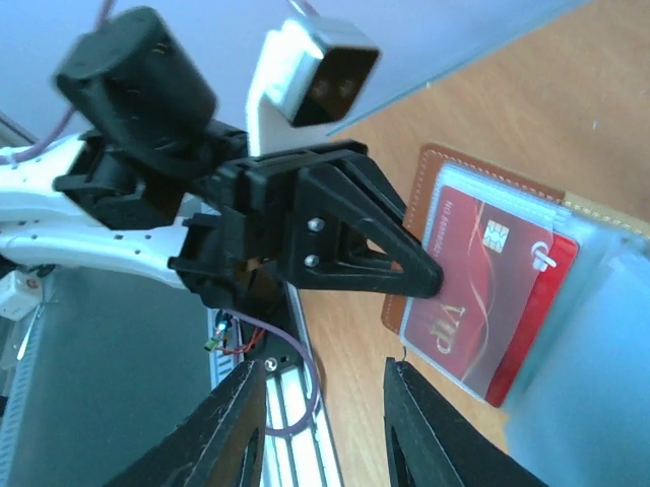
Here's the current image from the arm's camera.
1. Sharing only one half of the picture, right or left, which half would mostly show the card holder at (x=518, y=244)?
Right
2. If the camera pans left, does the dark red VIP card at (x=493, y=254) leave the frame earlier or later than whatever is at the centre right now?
Earlier
